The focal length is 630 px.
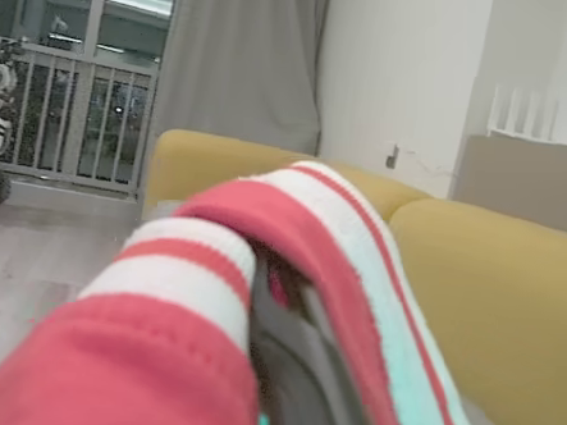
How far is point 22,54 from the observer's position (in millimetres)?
3548

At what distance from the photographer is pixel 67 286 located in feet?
8.278

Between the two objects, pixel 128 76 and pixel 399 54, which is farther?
pixel 128 76

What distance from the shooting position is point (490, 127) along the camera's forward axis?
2.217 m

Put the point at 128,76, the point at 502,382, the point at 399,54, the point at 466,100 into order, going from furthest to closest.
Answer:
the point at 128,76 > the point at 399,54 > the point at 466,100 > the point at 502,382

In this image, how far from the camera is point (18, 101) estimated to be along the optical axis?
146.36 inches

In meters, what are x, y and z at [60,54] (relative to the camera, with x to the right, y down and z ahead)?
(-1.412, -0.994, 3.917)

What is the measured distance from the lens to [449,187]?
2.269m

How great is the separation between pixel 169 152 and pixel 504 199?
5.384ft

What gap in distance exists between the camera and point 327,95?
377.1cm

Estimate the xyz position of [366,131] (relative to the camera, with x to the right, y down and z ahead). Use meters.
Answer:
(0.401, -0.390, 3.109)

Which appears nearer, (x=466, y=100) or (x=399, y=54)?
(x=466, y=100)

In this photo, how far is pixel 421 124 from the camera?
2570 mm

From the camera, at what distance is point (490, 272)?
1415 millimetres

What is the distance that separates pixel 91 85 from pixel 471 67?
2584mm

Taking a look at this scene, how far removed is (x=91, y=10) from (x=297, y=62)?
1.363 meters

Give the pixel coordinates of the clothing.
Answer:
(138, 397)

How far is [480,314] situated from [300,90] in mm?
2677
